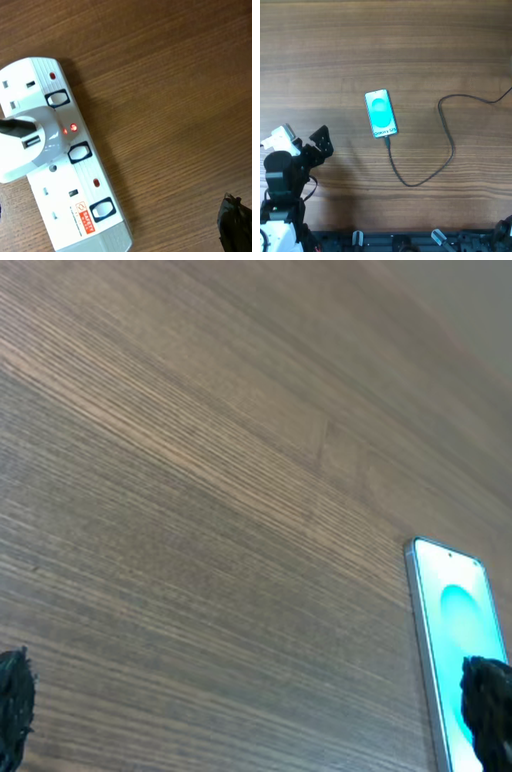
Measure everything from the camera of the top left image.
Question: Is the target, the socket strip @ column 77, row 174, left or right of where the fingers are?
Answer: I'm going with left.

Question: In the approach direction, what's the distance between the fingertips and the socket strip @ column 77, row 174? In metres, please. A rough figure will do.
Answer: 0.09 metres more.

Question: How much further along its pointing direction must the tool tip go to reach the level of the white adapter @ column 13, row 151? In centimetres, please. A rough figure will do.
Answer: About 8 centimetres.

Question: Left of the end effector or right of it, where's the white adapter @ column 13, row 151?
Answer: For the white adapter @ column 13, row 151, it's left.

